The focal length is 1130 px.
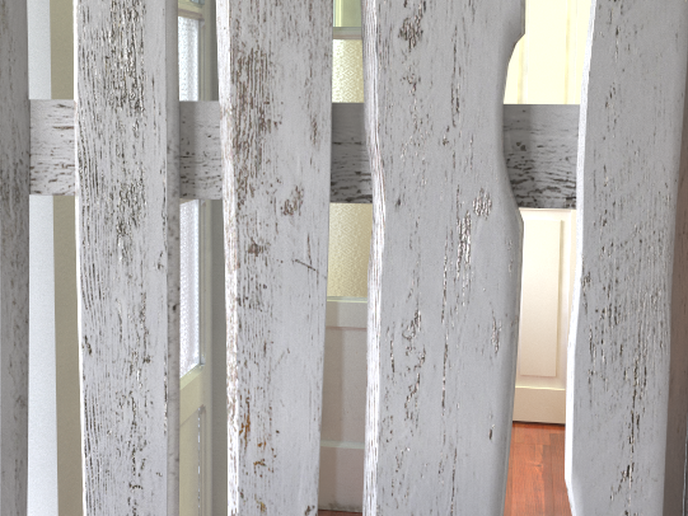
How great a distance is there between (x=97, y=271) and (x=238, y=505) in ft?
1.10

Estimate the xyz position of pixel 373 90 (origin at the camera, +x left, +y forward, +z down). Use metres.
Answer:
(-0.03, 1.30, -0.19)

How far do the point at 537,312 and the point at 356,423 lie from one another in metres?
1.30

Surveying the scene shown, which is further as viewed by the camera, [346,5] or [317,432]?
[346,5]

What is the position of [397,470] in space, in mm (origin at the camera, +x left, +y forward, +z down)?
(-63, 1353, 253)

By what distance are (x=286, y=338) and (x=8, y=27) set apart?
1.68ft

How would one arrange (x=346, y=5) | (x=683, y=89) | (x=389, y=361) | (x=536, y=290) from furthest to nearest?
1. (x=536, y=290)
2. (x=346, y=5)
3. (x=389, y=361)
4. (x=683, y=89)

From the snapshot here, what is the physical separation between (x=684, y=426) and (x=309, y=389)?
1.42 feet

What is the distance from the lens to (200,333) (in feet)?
9.18

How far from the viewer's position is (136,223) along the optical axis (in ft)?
4.47

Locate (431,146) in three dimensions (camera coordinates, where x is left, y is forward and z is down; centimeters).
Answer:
(-10, 129, -13)

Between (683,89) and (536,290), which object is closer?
(683,89)

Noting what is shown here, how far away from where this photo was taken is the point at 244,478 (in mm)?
1385

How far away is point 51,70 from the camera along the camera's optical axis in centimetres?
163

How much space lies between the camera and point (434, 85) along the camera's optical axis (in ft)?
4.20

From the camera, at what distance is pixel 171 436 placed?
1399 mm

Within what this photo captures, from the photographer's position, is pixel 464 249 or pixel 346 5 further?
pixel 346 5

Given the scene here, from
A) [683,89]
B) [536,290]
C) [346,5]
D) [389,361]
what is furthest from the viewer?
[536,290]

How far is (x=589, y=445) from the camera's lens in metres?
1.31

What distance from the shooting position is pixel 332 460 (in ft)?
12.5

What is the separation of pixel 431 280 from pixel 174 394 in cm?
35

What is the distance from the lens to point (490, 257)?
4.26 feet

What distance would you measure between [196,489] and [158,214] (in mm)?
1615
